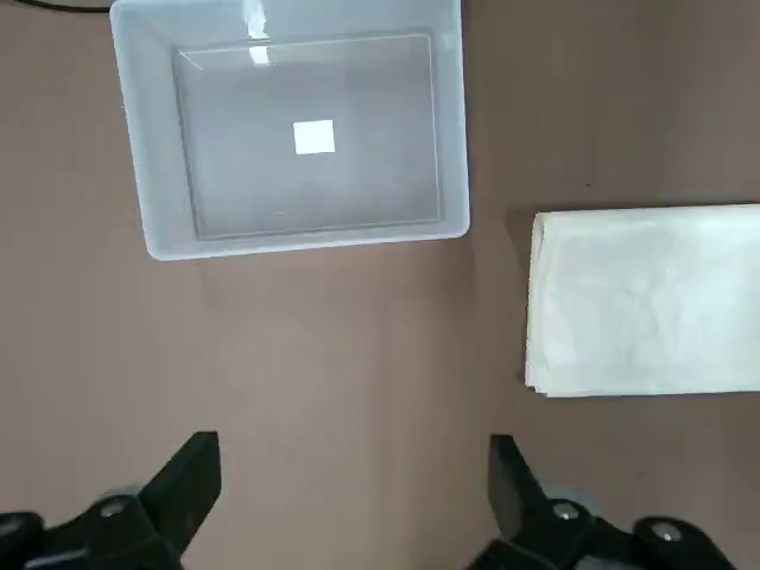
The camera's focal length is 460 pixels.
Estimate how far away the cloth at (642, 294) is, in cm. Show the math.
True size ≈ 23.2 cm
Opposite edges: (640, 209), (645, 393)
Apparent size = √((645 - 640)² + (393 - 209)²) = 184 px
Distance = focal length × true size / apparent size = 460 × 23.2 / 184 = 58.0 cm
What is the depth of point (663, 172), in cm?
54.8
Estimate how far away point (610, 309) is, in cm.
56.7
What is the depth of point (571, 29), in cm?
52.1
